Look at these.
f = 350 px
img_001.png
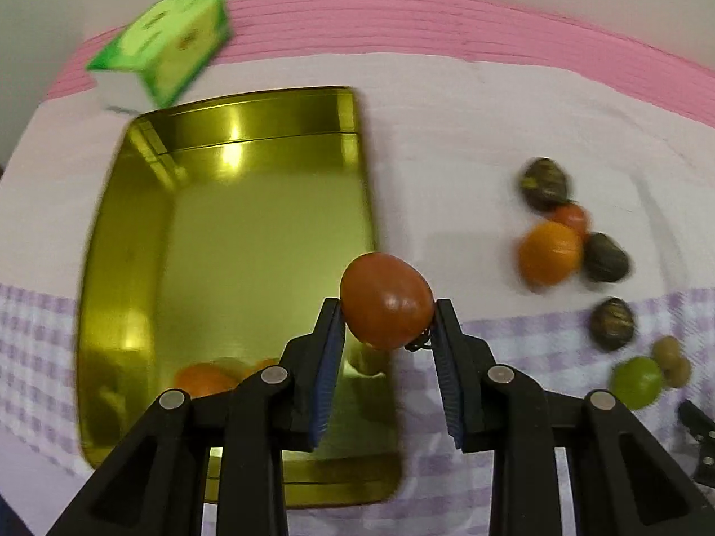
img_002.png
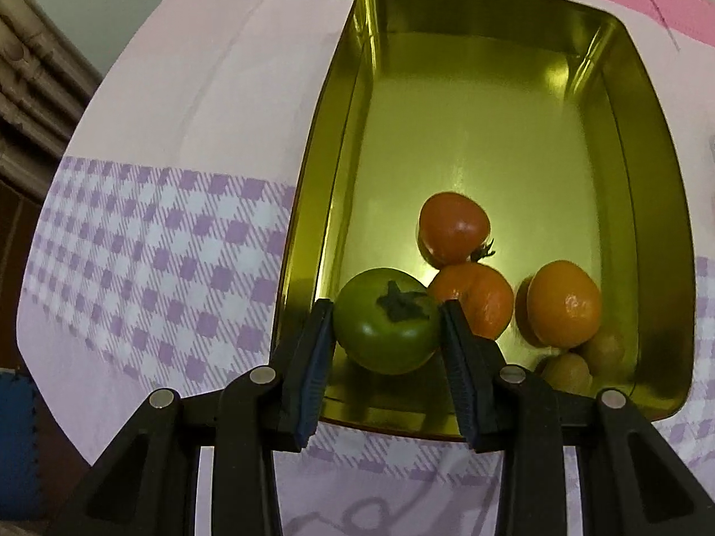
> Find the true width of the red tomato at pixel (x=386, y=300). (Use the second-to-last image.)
3.5 cm
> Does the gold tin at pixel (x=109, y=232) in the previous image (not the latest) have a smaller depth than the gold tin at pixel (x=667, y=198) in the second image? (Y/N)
N
